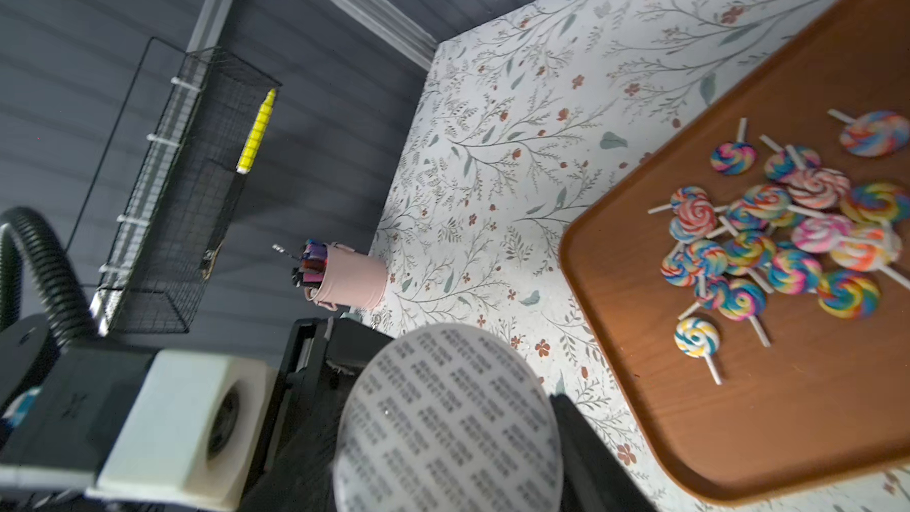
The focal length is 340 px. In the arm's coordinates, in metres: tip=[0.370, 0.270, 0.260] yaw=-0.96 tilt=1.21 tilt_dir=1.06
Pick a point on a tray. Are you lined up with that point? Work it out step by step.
Tray: at (770, 423)
Spot straight below the gripper: (716, 434)
Offset right in the picture ≈ 0.031 m
Offset up in the picture ≈ 0.005 m
Picture right, in the arm's axes = (cos(yaw), sin(yaw)) = (cos(-0.96), sin(-0.96)) = (0.574, -0.819)
Picture up, in the arm's axes = (-sin(yaw), cos(yaw)) = (0.819, 0.574)
Move = offset right × picture right + offset up × picture up = 0.031 × (0.574, -0.819) + 0.005 × (0.819, 0.574) = (0.022, -0.023) m
New position = tip + move = (0.370, 0.270) + (0.022, -0.023) = (0.392, 0.247) m
Length of the move = √(0.022² + (-0.023)²) = 0.032 m
Lined up (within 0.02 m)? 0.032 ≥ 0.02, so no
